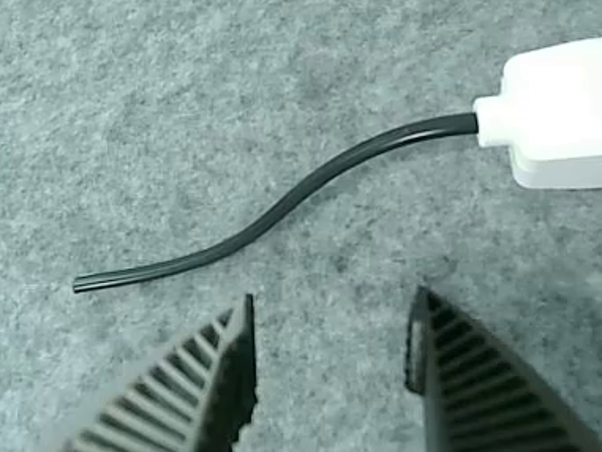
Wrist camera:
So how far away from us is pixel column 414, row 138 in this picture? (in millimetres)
178 mm
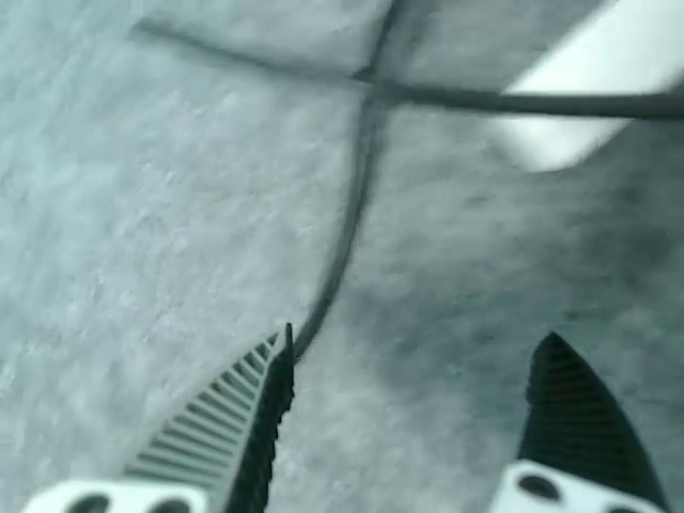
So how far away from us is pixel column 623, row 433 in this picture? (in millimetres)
86 mm
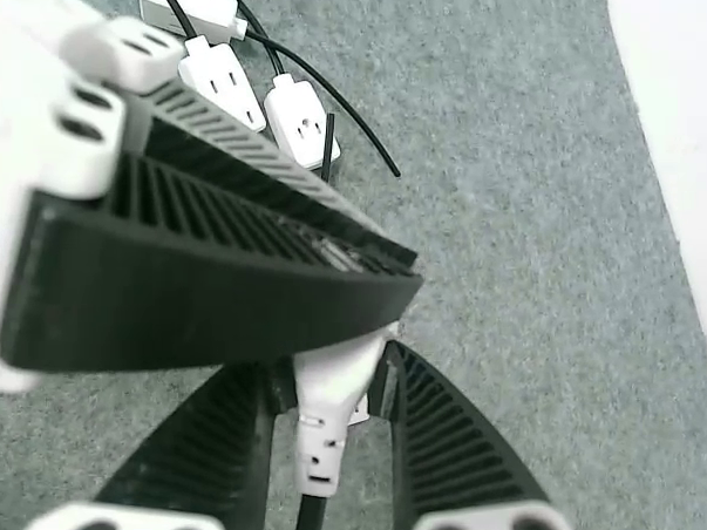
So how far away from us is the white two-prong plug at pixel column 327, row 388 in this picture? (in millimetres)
121 mm
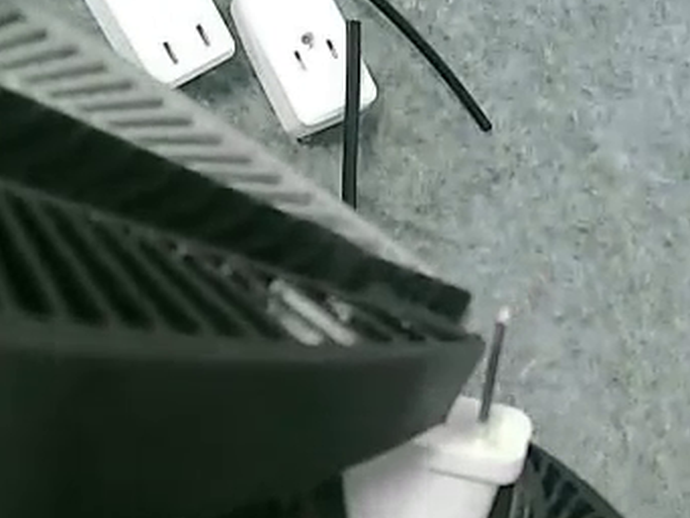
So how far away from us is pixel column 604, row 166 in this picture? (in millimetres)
358 mm
